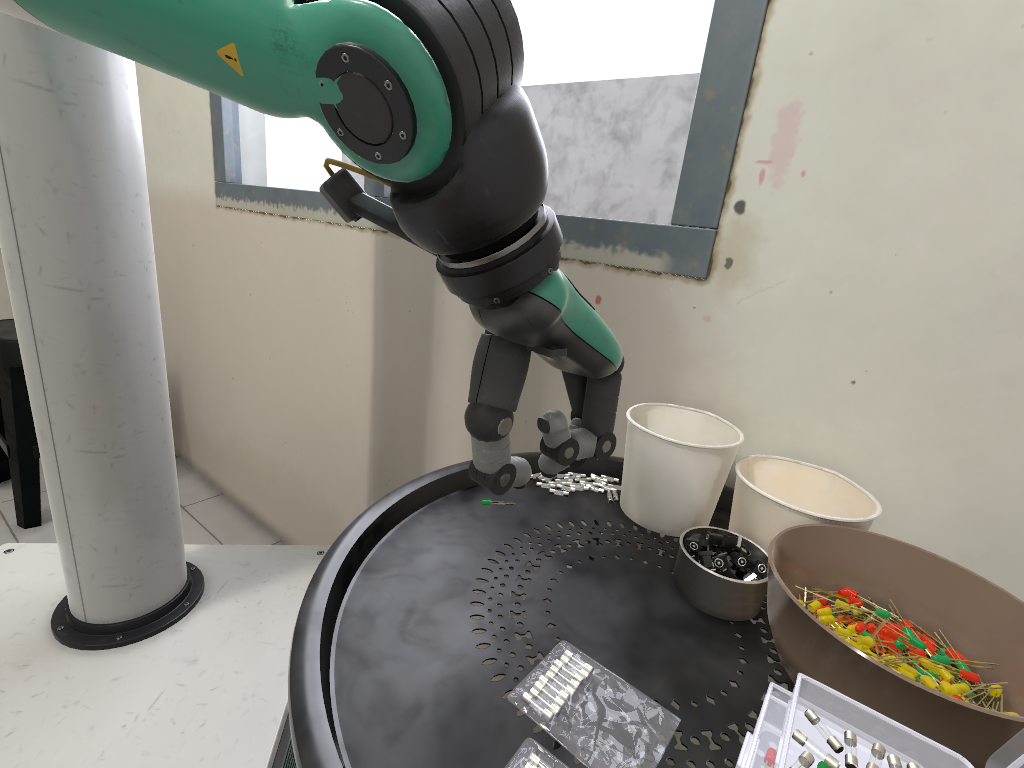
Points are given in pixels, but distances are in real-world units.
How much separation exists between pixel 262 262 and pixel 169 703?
831mm

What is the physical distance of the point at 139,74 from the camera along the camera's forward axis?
1.267 metres

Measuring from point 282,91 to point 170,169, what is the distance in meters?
1.384

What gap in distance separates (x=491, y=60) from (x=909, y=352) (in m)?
0.455

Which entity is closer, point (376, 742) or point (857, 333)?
point (376, 742)

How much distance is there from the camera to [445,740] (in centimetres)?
26.1

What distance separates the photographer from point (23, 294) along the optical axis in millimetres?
469

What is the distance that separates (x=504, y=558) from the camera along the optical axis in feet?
1.343

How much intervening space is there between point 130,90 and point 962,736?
0.770 m

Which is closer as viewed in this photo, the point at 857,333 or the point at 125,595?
the point at 857,333

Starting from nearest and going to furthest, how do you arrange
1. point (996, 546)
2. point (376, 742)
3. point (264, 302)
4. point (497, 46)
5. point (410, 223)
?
1. point (497, 46)
2. point (410, 223)
3. point (376, 742)
4. point (996, 546)
5. point (264, 302)

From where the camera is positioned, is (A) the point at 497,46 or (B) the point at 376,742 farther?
(B) the point at 376,742

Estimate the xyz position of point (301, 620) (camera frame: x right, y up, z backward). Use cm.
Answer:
(-12.7, -14.2, -30.0)

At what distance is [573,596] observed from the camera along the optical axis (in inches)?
14.79

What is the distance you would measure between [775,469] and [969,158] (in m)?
0.296

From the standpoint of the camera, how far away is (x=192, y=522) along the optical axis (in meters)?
1.283

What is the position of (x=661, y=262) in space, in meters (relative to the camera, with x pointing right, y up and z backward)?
(0.168, 0.137, -0.561)

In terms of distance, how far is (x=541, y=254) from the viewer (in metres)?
0.233

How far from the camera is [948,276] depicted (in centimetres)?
42.1

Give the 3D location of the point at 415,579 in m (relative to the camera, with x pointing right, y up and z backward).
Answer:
(-0.072, -0.146, -0.374)

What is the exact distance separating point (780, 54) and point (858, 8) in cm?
6.1

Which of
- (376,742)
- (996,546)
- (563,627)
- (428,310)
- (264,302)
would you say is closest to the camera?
(376,742)

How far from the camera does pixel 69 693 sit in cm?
52.2
